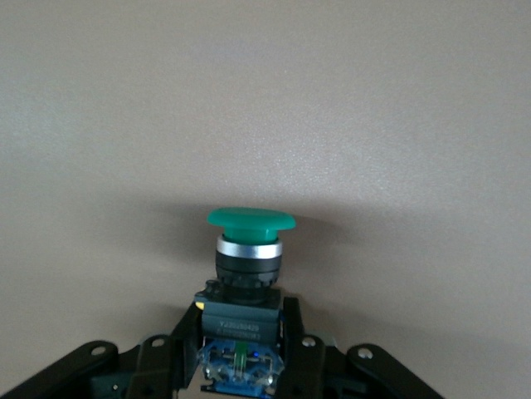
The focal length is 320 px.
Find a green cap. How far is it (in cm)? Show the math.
Pixel: (250, 226)
Edges: (211, 223), (290, 228)
Size in the image = sqrt((290 - 211)**2 + (228 - 223)**2) = 79 px
Actual size ~ 3.4 cm
Depth = focal length * actual size / size in the image = 320 * 3.4 / 79 = 13.8 cm
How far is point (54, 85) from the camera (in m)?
0.173
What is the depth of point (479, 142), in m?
0.154
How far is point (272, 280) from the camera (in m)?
0.140
